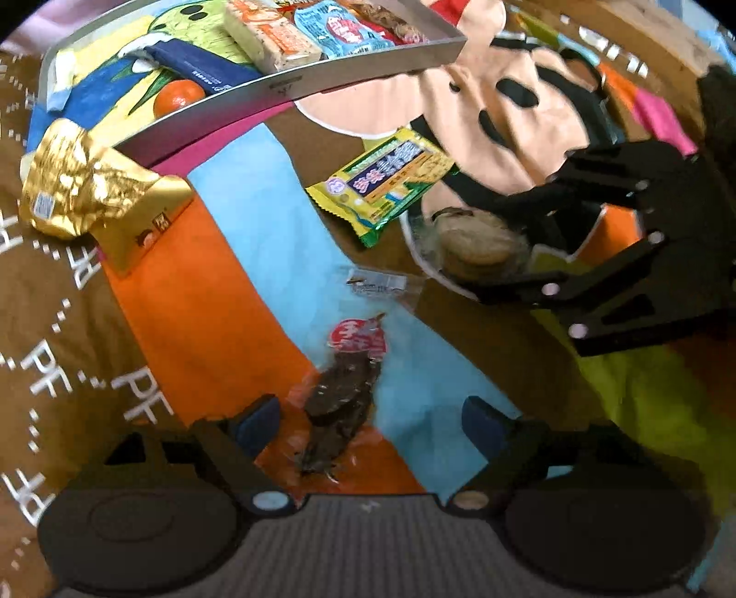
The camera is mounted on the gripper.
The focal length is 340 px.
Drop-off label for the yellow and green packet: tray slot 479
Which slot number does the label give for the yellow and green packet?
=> Tray slot 479
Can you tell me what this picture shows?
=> A robot gripper hovers over a colorful printed cloth scattered with wrapped snacks, while another black gripper reaches in from the right near a tray of more packets.
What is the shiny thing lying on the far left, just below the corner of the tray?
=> It is a crumpled gold foil packet.
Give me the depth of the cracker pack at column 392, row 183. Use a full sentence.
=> The cracker pack at column 392, row 183 appears at a camera distance of 0.217 meters.
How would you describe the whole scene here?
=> Several packaged items lie on a brightly colored cloth with bold stripes and a cartoon face, and a shallow tray at the top holds more of them. A black gripper on the right is at a clear-wrapped, brownish item, while another gripper's dark jaws fill the bottom edge. A yellow and green packet and a dark item in clear wrapping lie in the middle.
